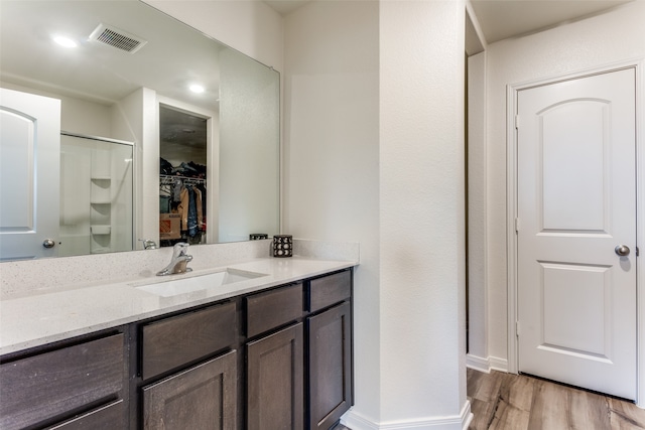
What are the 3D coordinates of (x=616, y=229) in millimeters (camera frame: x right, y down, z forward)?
(1834, 88, 1927)

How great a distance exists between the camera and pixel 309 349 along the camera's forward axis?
1434 millimetres

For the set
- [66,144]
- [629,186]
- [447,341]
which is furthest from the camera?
[629,186]

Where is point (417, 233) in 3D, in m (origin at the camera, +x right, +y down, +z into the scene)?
(0.50, 0.10, 1.63)

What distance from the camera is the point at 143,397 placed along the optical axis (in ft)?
2.87

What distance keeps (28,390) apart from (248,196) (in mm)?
1367

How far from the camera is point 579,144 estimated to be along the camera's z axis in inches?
80.2

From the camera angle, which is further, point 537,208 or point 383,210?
point 537,208

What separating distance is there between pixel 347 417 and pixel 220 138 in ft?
5.69

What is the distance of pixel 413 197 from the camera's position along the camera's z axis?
1.63 m

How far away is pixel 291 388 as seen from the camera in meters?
1.35

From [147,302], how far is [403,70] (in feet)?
5.20

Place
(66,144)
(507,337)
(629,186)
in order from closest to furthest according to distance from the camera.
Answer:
(66,144), (629,186), (507,337)

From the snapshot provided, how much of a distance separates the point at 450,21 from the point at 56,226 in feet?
6.63

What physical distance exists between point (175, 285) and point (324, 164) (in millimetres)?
1043

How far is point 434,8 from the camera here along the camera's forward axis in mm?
1604

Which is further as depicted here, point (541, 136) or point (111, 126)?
point (541, 136)

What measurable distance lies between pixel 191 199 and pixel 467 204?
2013 millimetres

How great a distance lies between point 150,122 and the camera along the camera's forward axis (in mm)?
1472

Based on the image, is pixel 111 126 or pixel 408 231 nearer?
pixel 111 126

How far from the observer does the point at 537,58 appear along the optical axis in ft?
7.15

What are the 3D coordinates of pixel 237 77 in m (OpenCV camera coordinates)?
(-0.52, -0.84, 1.88)

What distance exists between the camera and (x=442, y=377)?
63.3 inches
